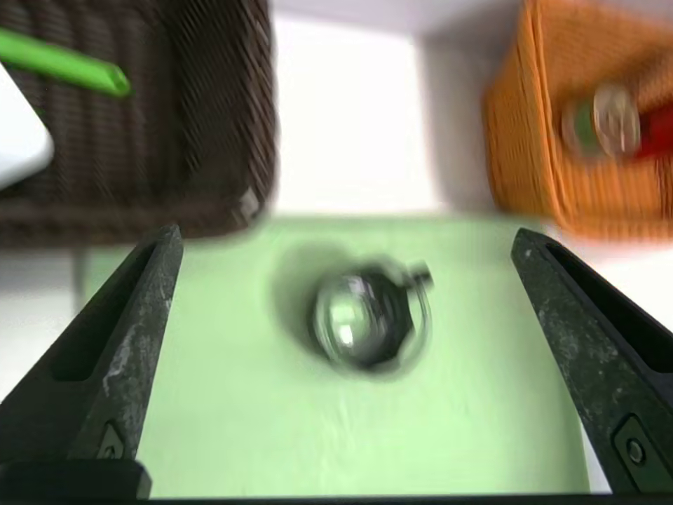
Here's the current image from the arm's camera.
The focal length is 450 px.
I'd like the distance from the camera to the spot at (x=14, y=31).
approx. 26.6 cm
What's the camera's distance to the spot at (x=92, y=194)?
approx. 26.7 cm
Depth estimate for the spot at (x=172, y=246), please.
approx. 11.2 cm
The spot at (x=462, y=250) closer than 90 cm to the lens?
yes
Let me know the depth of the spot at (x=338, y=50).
approx. 37.4 cm
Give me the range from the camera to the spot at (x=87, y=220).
approx. 19.2 cm
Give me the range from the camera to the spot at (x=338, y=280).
approx. 30.9 cm
